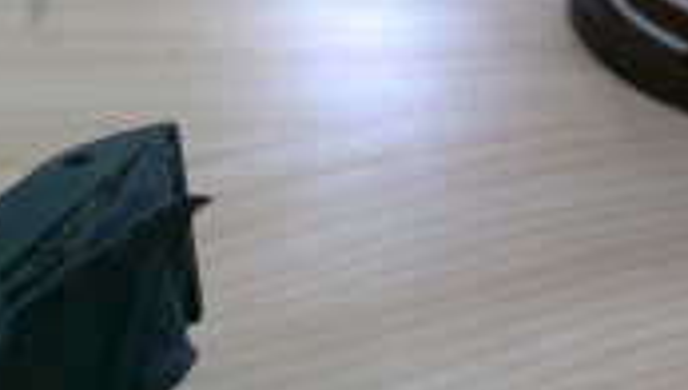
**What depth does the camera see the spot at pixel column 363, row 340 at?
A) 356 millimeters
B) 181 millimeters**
B

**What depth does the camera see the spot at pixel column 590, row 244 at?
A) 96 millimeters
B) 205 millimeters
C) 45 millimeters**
B

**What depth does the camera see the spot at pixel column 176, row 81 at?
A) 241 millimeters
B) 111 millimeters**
A

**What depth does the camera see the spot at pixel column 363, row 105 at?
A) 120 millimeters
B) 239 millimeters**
B

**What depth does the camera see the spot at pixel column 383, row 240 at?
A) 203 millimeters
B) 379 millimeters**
A

